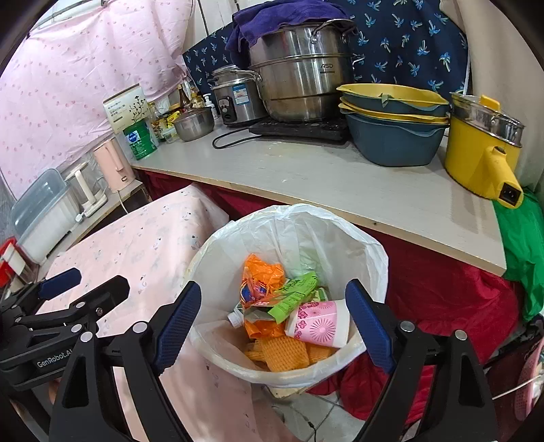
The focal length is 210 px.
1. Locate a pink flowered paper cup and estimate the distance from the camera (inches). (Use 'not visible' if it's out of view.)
(320, 323), 10.2 in
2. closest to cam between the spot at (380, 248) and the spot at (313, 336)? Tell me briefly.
The spot at (380, 248) is the nearer one.
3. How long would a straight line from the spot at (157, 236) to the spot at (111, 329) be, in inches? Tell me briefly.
My estimate is 8.0 in.
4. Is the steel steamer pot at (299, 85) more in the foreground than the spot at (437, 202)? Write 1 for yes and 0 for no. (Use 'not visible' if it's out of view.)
0
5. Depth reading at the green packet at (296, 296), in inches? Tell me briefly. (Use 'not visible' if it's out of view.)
Roughly 11.5 in from the viewpoint.
